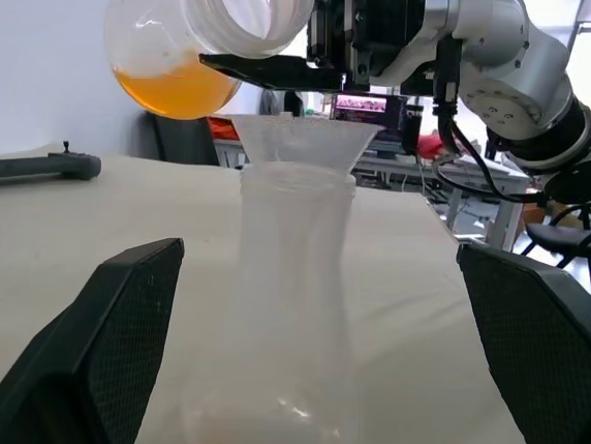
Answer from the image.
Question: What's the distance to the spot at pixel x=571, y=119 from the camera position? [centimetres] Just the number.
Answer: 29.9

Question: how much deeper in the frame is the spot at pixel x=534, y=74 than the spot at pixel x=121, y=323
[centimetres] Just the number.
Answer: 20.0

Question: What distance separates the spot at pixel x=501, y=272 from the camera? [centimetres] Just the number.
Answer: 8.2

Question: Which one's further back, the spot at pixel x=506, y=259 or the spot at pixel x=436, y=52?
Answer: spot at pixel x=436, y=52

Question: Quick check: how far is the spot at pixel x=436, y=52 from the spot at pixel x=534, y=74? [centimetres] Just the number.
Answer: 7.9

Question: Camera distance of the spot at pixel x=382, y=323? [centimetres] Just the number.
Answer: 32.7

